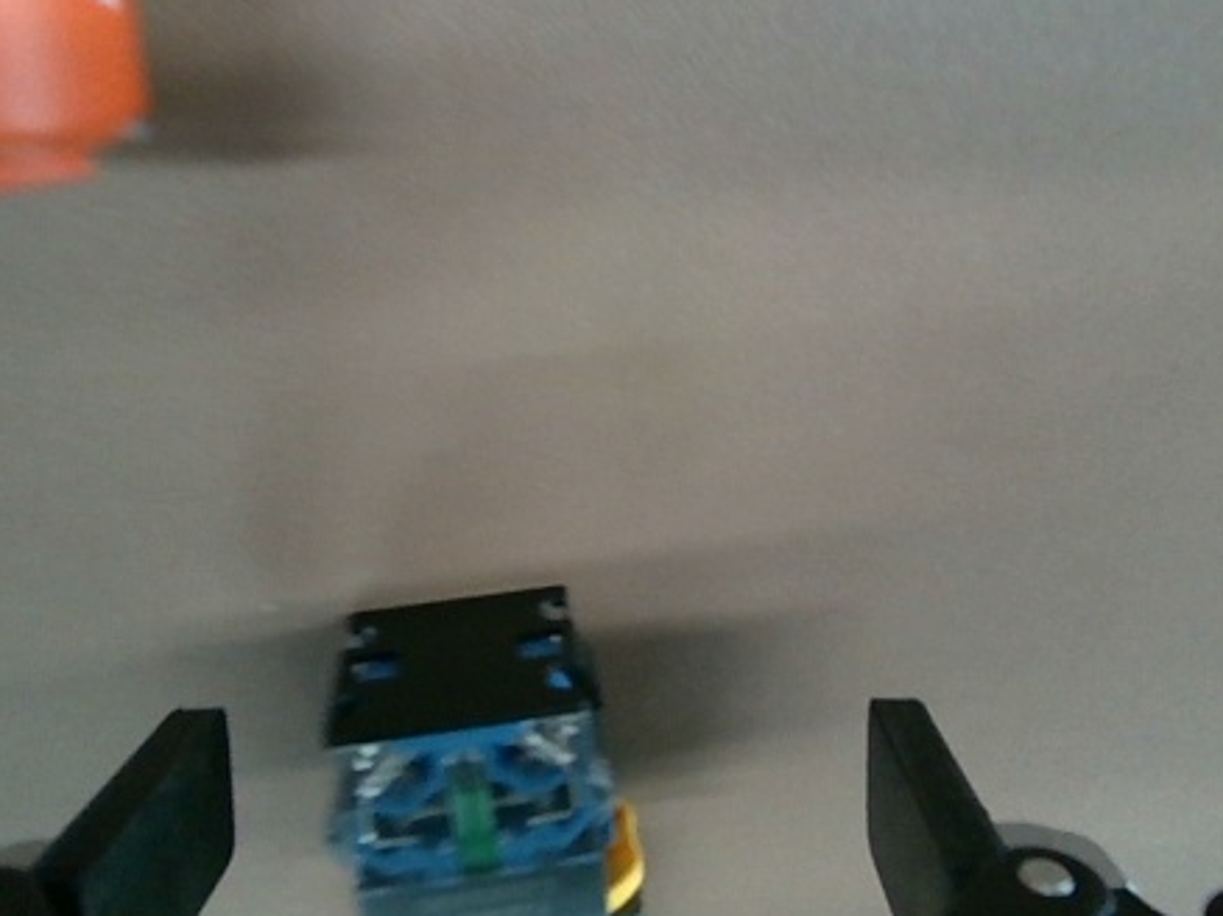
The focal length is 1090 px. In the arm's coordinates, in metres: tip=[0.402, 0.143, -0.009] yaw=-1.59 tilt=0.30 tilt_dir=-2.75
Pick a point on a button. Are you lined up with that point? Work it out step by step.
Button: pixel (473, 811)
Going straight down, the gripper lands at: (555, 728)
Offset right in the image ≈ -0.012 m
Offset up in the image ≈ 0.008 m, ignoring height (the point only appears below the landing spot because of the viewpoint)
Image right, in the arm's axes = (cos(yaw), sin(yaw)) = (cos(-1.59), sin(-1.59)) = (-0.019, -1.000)
Image up, in the arm's axes = (-sin(yaw), cos(yaw)) = (1.000, -0.019)
Move = offset right × image right + offset up × image up = -0.012 × (-0.019, -1.000) + 0.008 × (1.000, -0.019) = (0.008, 0.012) m
New position = tip + move = (0.402, 0.143) + (0.008, 0.012) = (0.410, 0.155) m
Distance to move = √(0.008² + 0.012²) = 0.014 m
Lined up (within 0.02 m)? 0.014 < 0.02, so yes
